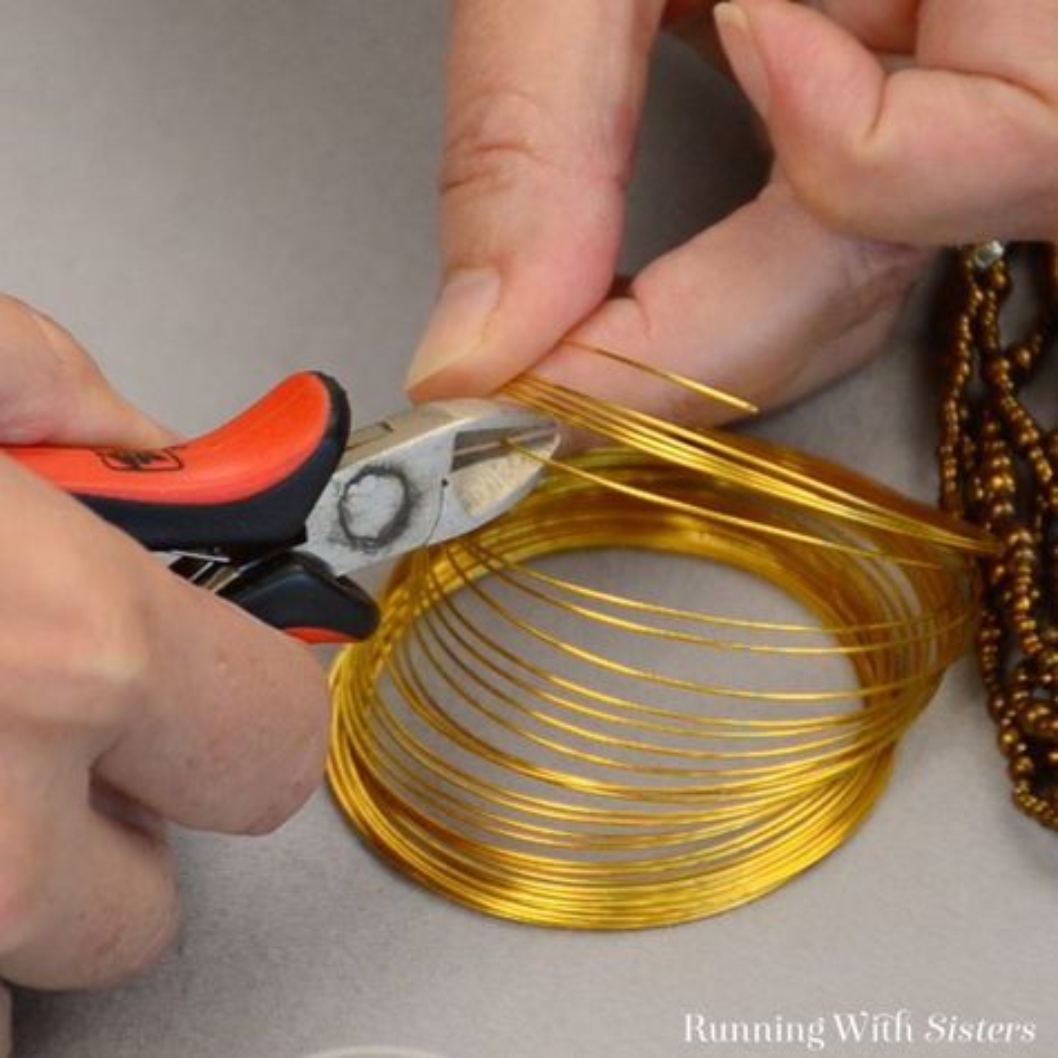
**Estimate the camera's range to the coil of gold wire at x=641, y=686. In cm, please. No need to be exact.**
34 cm, roughly.

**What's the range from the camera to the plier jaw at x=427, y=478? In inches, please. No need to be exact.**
12 in, roughly.

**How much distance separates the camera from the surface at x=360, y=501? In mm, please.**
Roughly 302 mm from the viewpoint.

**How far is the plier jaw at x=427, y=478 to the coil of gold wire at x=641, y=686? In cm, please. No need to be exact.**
It's about 4 cm.

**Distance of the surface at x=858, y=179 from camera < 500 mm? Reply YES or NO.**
YES

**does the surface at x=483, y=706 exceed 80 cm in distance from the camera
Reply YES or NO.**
NO

